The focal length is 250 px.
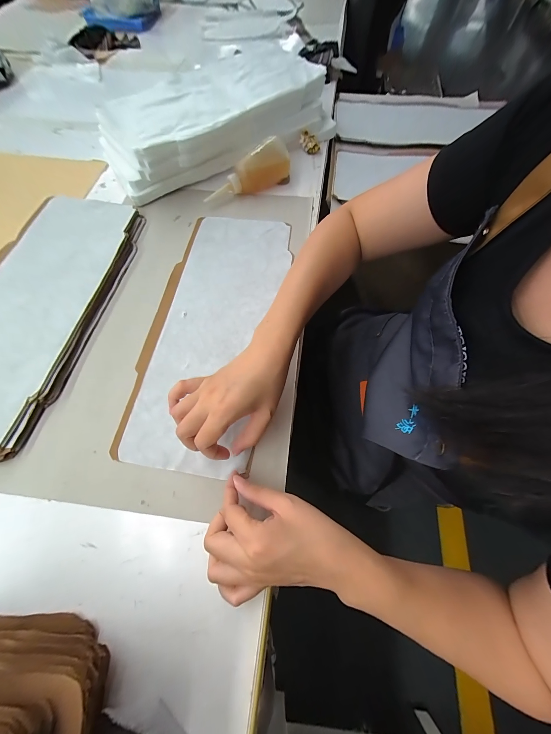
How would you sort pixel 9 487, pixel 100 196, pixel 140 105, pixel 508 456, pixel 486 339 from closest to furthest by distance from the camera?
1. pixel 508 456
2. pixel 486 339
3. pixel 9 487
4. pixel 140 105
5. pixel 100 196

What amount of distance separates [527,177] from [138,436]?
17.73 inches

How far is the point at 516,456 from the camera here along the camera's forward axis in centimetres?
15.8

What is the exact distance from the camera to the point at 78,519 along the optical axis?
28.0 cm

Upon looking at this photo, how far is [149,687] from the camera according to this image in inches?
8.76

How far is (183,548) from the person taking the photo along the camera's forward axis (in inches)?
10.46

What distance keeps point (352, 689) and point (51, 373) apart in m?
1.158

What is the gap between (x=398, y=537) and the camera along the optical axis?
0.379 m

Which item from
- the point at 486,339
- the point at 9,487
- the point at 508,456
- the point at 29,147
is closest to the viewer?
the point at 508,456

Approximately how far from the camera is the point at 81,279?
382 mm

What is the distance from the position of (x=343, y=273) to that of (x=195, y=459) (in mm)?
308

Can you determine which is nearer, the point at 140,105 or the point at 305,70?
the point at 140,105

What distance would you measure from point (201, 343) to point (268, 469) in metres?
0.196

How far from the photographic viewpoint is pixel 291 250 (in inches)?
17.14

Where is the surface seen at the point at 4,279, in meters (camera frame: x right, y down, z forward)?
(-0.416, -0.134, 0.385)

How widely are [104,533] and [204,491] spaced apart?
115 millimetres

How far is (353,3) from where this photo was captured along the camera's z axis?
1.121 metres

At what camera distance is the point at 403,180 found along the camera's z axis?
28.8cm

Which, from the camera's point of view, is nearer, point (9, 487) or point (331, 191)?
point (9, 487)

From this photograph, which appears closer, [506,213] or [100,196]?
[506,213]

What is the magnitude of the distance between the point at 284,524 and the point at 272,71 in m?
0.808

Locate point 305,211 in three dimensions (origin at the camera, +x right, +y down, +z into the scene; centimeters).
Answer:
(5.6, -28.9, 46.7)

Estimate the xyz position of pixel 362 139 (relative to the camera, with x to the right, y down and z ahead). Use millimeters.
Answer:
(204, -536, 592)
